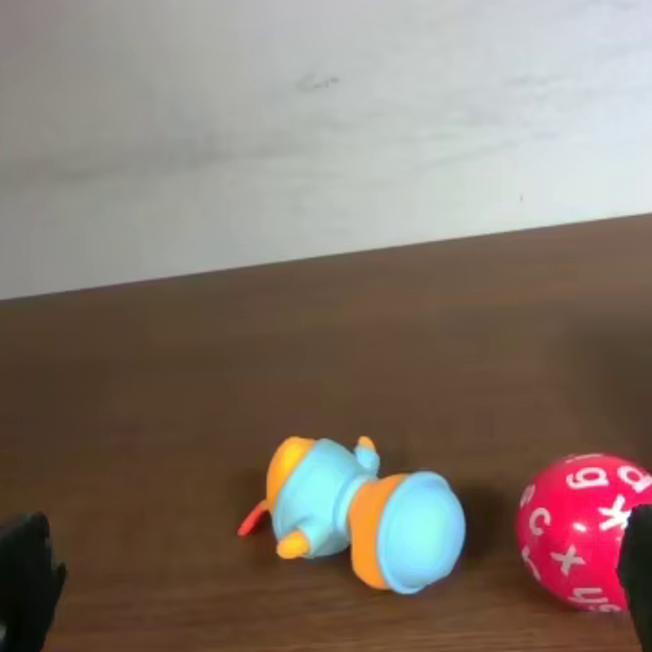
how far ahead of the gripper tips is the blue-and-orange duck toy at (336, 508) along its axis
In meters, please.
Approximately 0.144 m.

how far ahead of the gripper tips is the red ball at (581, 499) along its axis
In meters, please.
Approximately 0.113 m.

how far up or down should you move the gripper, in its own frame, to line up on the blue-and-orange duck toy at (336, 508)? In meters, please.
Go 0.127 m down.

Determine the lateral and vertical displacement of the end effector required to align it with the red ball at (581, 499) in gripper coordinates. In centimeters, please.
Move 9.5 cm to the right and 9.3 cm down.

